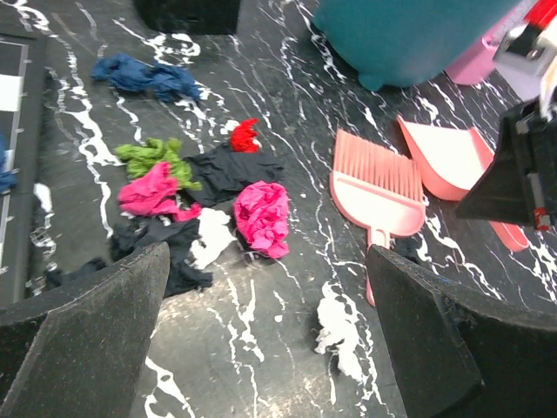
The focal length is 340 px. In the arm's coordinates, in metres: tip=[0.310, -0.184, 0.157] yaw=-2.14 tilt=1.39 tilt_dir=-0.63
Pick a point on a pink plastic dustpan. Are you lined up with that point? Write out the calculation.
Pink plastic dustpan: pixel (451, 157)
Where the gripper would land if it went straight down: (205, 317)
Error right in the picture ≈ 0.311 m
Error up in the picture ≈ 0.237 m
Picture right, in the arm's axes = (cos(yaw), sin(yaw)) = (cos(-2.14), sin(-2.14)) = (-0.539, -0.842)
Picture up, in the arm's axes = (-sin(yaw), cos(yaw)) = (0.842, -0.539)
Move = error right × picture right + error up × picture up = 0.311 × (-0.539, -0.842) + 0.237 × (0.842, -0.539) = (0.032, -0.390) m
Goal = tip + move = (0.310, -0.184) + (0.032, -0.390) = (0.342, -0.574) m
Length of the move = √(0.032² + (-0.390)²) = 0.391 m
Lined up (within 0.02 m)? 0.391 ≥ 0.02, so no
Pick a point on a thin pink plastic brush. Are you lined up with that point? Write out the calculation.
Thin pink plastic brush: pixel (376, 183)
Where the gripper would land if it went straight down: (205, 317)
Error right in the picture ≈ 0.173 m
Error up in the picture ≈ 0.158 m
Picture right, in the arm's axes = (cos(yaw), sin(yaw)) = (cos(-2.14), sin(-2.14)) = (-0.539, -0.842)
Picture up, in the arm's axes = (-sin(yaw), cos(yaw)) = (0.842, -0.539)
Move = error right × picture right + error up × picture up = 0.173 × (-0.539, -0.842) + 0.158 × (0.842, -0.539) = (0.040, -0.231) m
Goal = tip + move = (0.310, -0.184) + (0.040, -0.231) = (0.350, -0.415) m
Length of the move = √(0.040² + (-0.231)²) = 0.234 m
Lined up (within 0.02 m)? 0.234 ≥ 0.02, so no
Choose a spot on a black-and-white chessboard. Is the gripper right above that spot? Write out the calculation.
Black-and-white chessboard: pixel (22, 50)
Where the gripper would land if it went straight down: (205, 317)
Error right in the picture ≈ -0.182 m
Error up in the picture ≈ 0.198 m
Picture right, in the arm's axes = (cos(yaw), sin(yaw)) = (cos(-2.14), sin(-2.14)) = (-0.539, -0.842)
Picture up, in the arm's axes = (-sin(yaw), cos(yaw)) = (0.842, -0.539)
Move = error right × picture right + error up × picture up = -0.182 × (-0.539, -0.842) + 0.198 × (0.842, -0.539) = (0.265, 0.047) m
Goal = tip + move = (0.310, -0.184) + (0.265, 0.047) = (0.575, -0.137) m
Length of the move = √(0.265² + 0.047²) = 0.269 m
Lined up (within 0.02 m)? 0.269 ≥ 0.02, so no
